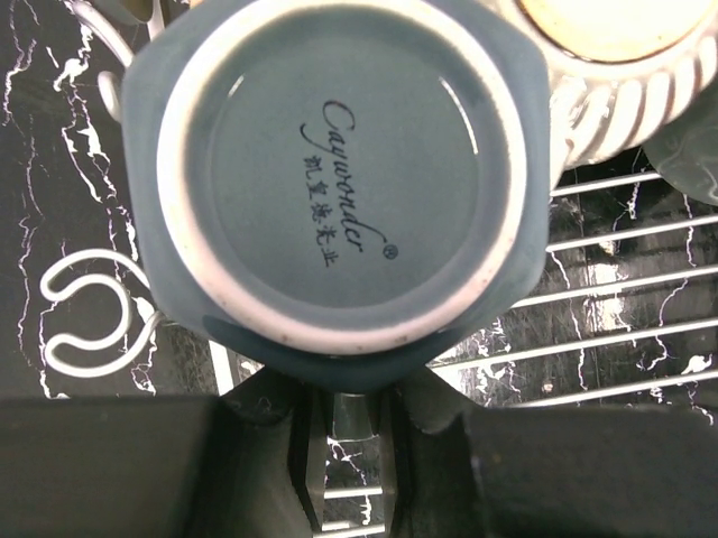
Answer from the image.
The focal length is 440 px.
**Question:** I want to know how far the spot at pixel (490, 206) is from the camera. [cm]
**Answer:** 6.9 cm.

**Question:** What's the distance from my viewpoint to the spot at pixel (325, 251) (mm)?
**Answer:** 67 mm.

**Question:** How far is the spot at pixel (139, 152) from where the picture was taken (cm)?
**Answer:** 6.2 cm.

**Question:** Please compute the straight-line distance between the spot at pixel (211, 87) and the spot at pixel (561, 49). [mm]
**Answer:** 95 mm.

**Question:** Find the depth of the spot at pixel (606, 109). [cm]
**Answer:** 11.5 cm.

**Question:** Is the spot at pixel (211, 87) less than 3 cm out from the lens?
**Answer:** No.

